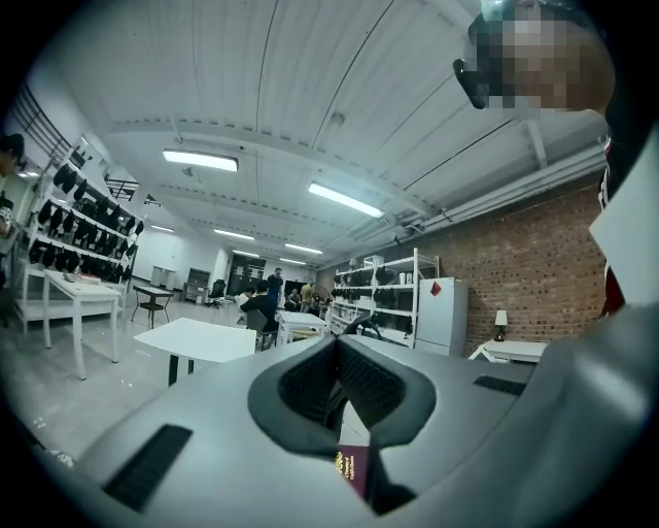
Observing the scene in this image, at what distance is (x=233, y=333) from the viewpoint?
106.2 centimetres

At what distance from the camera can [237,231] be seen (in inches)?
163.61

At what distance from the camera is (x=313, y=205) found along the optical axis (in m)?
3.106

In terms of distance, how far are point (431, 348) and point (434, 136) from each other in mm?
2555

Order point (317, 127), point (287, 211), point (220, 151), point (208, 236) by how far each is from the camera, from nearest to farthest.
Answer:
point (317, 127) → point (220, 151) → point (287, 211) → point (208, 236)

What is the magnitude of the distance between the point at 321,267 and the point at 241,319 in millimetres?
3152

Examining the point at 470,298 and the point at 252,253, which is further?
the point at 252,253

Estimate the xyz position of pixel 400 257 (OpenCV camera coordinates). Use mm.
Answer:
(1555, -104, 3378)

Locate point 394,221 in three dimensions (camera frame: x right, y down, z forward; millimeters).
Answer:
(1286, -829, 2993)

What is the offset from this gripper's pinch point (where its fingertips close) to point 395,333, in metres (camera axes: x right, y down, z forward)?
(1.105, 1.192, 2.342)

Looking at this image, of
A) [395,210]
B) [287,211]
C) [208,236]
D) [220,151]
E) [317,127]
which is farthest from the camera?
[208,236]

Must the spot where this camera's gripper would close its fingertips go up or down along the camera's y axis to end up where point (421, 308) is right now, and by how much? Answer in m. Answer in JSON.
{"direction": "down", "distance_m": 0.609}

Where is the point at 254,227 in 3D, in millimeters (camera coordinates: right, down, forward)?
(-2195, -986, 4137)

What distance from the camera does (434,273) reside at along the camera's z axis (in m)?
2.477

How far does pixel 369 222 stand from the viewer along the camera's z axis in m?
3.335

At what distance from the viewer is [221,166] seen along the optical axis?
1.572m

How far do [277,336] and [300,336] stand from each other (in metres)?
0.913

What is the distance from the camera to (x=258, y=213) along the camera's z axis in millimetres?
3267

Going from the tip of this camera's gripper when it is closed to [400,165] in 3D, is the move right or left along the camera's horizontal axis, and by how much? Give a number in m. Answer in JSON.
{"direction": "right", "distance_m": 0.910}

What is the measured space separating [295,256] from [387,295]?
123.53 inches

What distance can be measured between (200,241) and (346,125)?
5.038 metres

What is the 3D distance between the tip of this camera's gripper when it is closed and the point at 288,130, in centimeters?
216.4

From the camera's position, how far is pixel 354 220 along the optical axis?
3.480m

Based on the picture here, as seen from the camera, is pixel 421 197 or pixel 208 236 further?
pixel 208 236

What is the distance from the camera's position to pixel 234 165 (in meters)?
1.582

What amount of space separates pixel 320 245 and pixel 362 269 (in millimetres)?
1690

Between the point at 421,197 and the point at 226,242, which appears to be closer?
the point at 421,197
